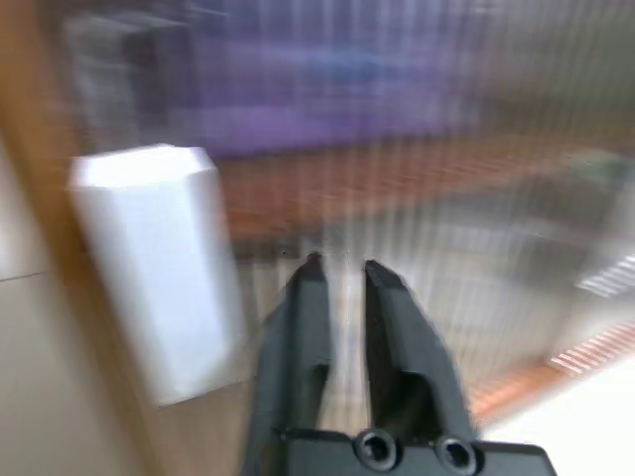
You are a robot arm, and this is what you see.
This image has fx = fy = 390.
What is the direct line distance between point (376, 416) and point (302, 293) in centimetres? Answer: 2.9
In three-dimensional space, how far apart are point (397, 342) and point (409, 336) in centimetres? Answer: 0.3
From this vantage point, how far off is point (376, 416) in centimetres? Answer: 7.6
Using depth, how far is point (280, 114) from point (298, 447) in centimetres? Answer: 9.1
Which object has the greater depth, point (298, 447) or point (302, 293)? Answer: point (302, 293)
